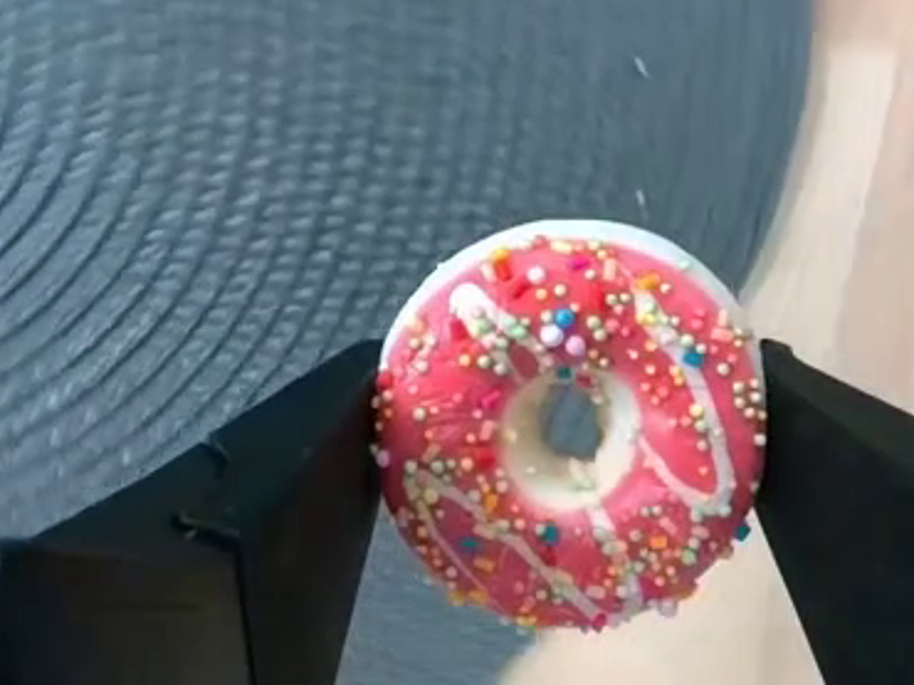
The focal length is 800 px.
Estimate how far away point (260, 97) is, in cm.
14.5
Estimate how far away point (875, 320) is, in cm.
17.7
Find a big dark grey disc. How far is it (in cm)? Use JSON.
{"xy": [164, 53], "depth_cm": 14.0}
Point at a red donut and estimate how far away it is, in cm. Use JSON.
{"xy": [571, 540], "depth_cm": 8.7}
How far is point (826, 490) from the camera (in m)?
0.082
